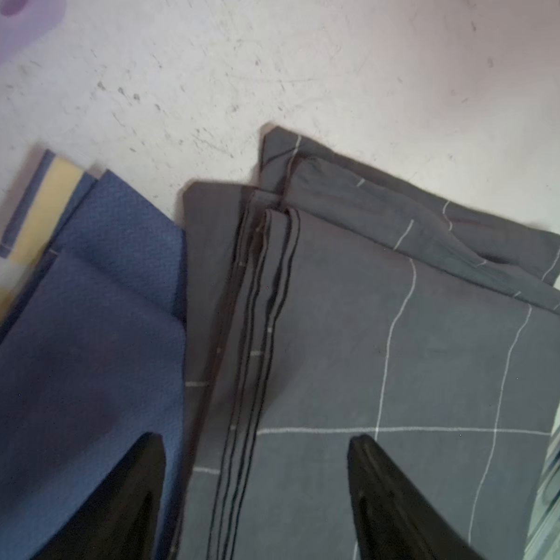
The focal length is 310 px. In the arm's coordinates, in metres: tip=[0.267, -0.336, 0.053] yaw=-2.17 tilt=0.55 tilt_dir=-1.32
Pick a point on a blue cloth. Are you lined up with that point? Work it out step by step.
Blue cloth: pixel (77, 383)
Where the gripper would land: (222, 403)
Gap right in the image ≈ -0.052 m
Gap up in the image ≈ 0.014 m
Image right, in the arm's axes = (cos(yaw), sin(yaw)) = (cos(-2.17), sin(-2.17)) = (-0.564, -0.826)
Image up, in the arm's axes = (-sin(yaw), cos(yaw)) = (0.826, -0.564)
Move = gap right × image right + gap up × image up = -0.052 × (-0.564, -0.826) + 0.014 × (0.826, -0.564) = (0.041, 0.035) m
Goal = tip + move = (0.267, -0.336) + (0.041, 0.035) = (0.308, -0.301) m
Distance to move = √(0.041² + 0.035²) = 0.054 m
Lined up (within 0.02 m)? 0.054 ≥ 0.02, so no
